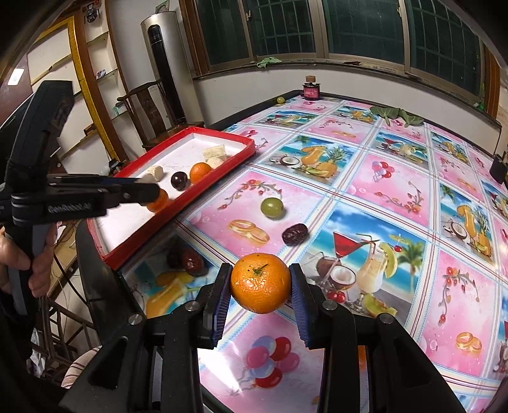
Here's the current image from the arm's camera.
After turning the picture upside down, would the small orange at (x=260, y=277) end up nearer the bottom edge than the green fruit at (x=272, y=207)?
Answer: No
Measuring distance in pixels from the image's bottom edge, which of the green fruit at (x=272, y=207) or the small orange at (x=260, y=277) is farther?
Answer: The green fruit
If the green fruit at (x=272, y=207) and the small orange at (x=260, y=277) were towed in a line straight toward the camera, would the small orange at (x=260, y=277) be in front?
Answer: Yes
